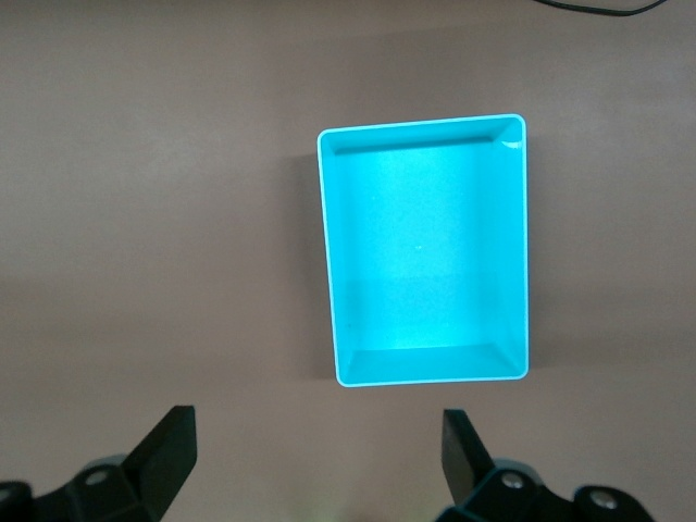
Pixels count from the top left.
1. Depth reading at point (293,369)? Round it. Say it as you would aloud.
Sixty-six centimetres
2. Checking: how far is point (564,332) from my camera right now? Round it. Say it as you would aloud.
Sixty-two centimetres
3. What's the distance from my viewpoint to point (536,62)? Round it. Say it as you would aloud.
Fifty-seven centimetres
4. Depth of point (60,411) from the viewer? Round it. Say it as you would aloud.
Sixty-nine centimetres
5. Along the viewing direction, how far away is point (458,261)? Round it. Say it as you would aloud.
Sixty-two centimetres
